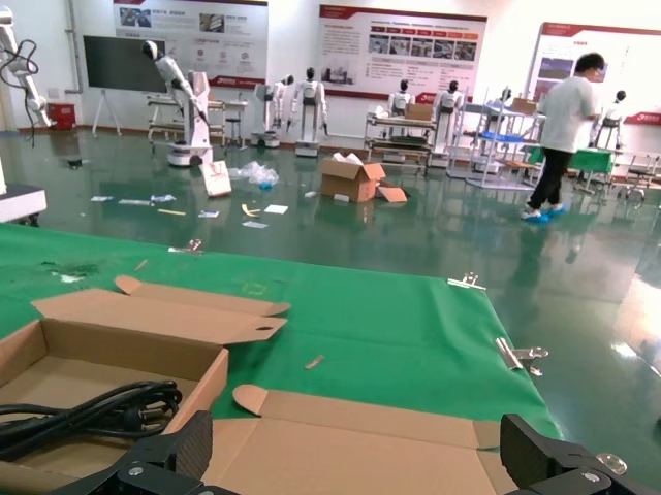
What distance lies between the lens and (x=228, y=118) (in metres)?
7.12

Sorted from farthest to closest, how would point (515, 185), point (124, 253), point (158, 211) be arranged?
point (515, 185)
point (158, 211)
point (124, 253)

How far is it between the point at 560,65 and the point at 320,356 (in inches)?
281.37

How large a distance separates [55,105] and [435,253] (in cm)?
700.0

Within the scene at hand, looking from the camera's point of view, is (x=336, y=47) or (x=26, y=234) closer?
(x=26, y=234)

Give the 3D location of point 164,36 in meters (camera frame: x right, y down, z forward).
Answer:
(-2.819, -3.592, 6.726)

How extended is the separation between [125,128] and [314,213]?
16.735ft

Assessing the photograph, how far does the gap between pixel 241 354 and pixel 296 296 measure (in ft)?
0.65

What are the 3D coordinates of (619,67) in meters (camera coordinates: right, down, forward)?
(4.273, -2.730, 5.967)

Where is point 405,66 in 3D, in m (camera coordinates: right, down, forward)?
(1.186, -3.003, 6.574)

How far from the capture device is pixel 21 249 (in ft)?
2.66

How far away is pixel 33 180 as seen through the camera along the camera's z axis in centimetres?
416.1

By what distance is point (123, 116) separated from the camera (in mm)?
7109

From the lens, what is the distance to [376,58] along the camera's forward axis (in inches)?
259.47

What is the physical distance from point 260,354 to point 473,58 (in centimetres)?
704.9

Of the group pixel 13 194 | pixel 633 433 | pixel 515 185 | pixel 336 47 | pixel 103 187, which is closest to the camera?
pixel 633 433

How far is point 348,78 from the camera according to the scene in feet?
22.12

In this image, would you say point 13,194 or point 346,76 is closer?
point 13,194

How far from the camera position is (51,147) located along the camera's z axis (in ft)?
19.13

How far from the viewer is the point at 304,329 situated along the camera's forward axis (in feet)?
2.05

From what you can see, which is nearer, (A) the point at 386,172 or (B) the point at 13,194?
(B) the point at 13,194

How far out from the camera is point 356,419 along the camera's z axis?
452mm

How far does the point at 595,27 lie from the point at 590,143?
1.68 meters
